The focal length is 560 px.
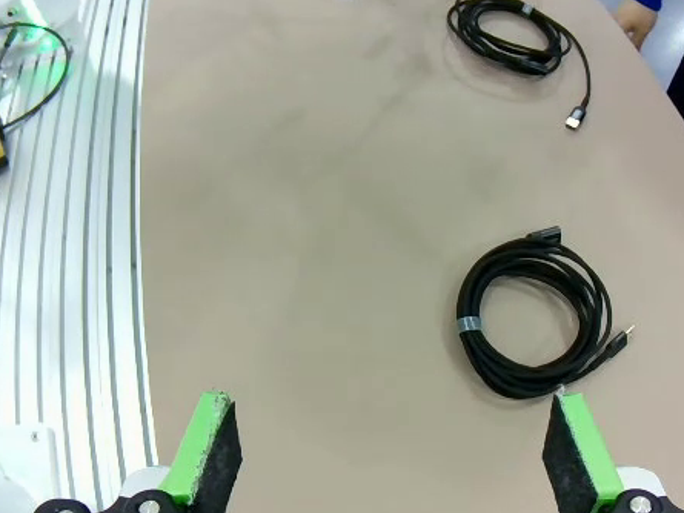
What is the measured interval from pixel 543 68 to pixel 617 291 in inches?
10.17

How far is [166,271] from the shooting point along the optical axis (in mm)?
438

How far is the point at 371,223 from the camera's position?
466 millimetres

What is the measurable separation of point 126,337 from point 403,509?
1.157ft

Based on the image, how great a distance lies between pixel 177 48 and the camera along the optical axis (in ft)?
1.864

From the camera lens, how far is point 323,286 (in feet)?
1.436

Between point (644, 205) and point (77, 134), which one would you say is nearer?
point (644, 205)

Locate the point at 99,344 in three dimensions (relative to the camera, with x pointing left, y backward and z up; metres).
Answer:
(0.264, -0.556, -0.094)

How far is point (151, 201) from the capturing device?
1.540 ft

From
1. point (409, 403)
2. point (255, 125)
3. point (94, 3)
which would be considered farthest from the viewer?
point (94, 3)

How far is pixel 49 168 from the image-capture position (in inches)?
26.23

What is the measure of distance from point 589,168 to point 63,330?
0.584 m

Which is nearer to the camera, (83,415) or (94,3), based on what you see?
(83,415)

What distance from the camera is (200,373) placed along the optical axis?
399 mm

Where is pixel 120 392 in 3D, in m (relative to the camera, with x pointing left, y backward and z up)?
(0.230, -0.530, -0.139)

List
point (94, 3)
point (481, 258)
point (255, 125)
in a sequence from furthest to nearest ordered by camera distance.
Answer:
point (94, 3)
point (255, 125)
point (481, 258)

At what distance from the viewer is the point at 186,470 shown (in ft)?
0.334

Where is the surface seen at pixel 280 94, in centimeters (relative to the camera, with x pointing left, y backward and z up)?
(6.2, -53.5, 16.2)

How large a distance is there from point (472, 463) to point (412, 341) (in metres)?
0.103

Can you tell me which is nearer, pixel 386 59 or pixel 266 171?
pixel 266 171

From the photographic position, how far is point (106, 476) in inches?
19.14

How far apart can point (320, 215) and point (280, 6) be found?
0.985 ft

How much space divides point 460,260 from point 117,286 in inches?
14.87
